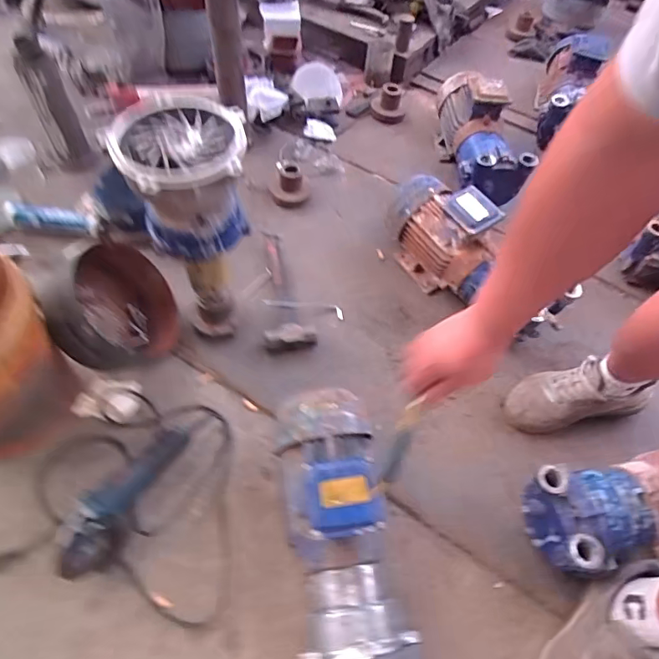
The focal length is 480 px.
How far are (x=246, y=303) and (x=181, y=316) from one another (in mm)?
180

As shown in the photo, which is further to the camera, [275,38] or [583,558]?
[275,38]

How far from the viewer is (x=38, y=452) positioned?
956 millimetres

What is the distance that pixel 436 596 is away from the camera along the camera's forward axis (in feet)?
2.776

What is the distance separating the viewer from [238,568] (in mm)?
860

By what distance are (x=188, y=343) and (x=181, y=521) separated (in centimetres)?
38.5

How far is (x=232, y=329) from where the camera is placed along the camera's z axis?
3.554 ft

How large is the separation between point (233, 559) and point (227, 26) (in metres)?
1.307

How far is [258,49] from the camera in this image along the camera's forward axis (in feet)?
6.396

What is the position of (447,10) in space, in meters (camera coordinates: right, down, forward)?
(0.489, -1.319, 1.991)

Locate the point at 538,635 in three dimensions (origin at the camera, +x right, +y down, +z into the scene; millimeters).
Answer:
(354, 519, 818)

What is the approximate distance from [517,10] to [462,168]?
1.617 metres

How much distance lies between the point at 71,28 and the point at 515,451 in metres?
2.573

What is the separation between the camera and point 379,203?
1.425 meters

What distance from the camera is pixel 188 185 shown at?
0.694 meters

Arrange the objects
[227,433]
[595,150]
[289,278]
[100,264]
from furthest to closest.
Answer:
[289,278] > [100,264] > [227,433] > [595,150]

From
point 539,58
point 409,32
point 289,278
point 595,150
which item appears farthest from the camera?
point 539,58

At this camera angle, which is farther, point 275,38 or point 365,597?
point 275,38

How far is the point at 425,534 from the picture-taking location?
88.5 cm

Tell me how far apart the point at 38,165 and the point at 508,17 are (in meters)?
2.193

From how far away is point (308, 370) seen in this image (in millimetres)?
1070

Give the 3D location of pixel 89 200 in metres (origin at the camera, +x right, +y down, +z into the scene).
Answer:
(-0.673, -0.362, 1.349)

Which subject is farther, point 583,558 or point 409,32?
point 409,32
